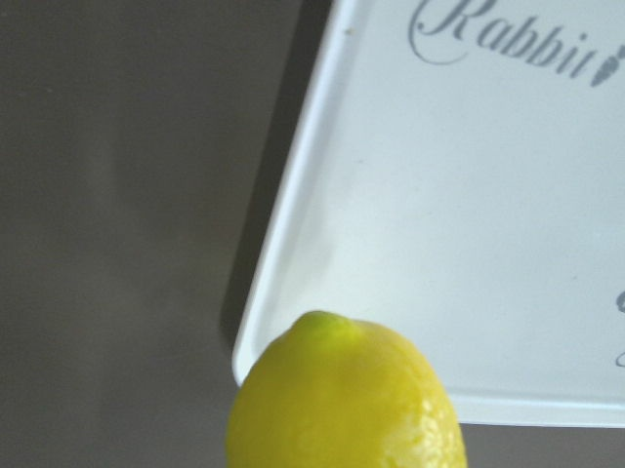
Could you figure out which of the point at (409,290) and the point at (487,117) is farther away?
The point at (409,290).
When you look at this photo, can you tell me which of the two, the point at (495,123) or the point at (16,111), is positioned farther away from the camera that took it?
The point at (495,123).
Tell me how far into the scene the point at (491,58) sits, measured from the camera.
About 0.158 metres.
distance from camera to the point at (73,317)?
About 0.173 metres.
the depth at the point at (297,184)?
About 0.164 metres.
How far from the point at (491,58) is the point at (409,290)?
About 0.096 metres.
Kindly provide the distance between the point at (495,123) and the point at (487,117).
About 0.004 metres.
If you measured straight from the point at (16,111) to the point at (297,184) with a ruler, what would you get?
About 0.090 metres.
